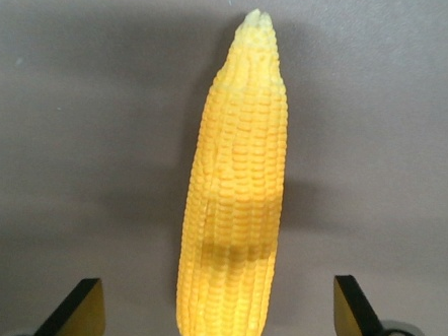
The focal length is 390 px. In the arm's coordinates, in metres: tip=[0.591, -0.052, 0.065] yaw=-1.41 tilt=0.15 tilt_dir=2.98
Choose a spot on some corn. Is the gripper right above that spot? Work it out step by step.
Corn: pixel (230, 225)
Spot straight below the gripper: (224, 255)
Gap right in the picture: about 0.003 m
Gap up in the picture: about 0.015 m
Picture right, in the arm's axes = (cos(yaw), sin(yaw)) = (cos(-1.41), sin(-1.41)) = (0.160, -0.987)
Picture up, in the arm's axes = (-sin(yaw), cos(yaw)) = (0.987, 0.160)
Move = gap right * picture right + gap up * picture up = 0.003 * (0.160, -0.987) + 0.015 * (0.987, 0.160) = (0.015, -0.001) m
New position = tip + move = (0.591, -0.052) + (0.015, -0.001) = (0.606, -0.053) m
Length of the move = sqrt(0.015^2 + (-0.001)^2) = 0.015 m
Lined up (within 0.02 m)? 0.015 < 0.02, so yes
